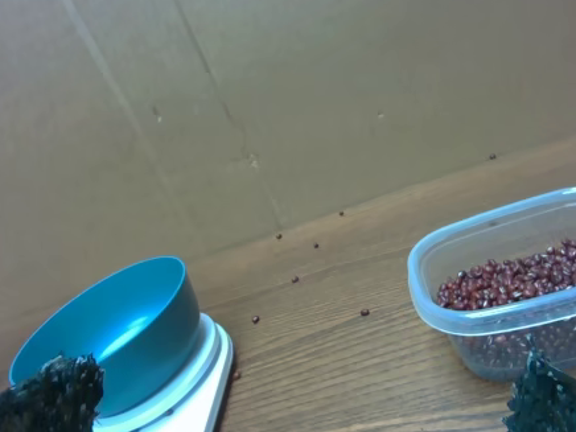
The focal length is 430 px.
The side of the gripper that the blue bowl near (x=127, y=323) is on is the left.
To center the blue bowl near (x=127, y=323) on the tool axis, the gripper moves 20.0 cm left and 21.6 cm down.
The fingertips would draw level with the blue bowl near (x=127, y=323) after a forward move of 30.1 cm.
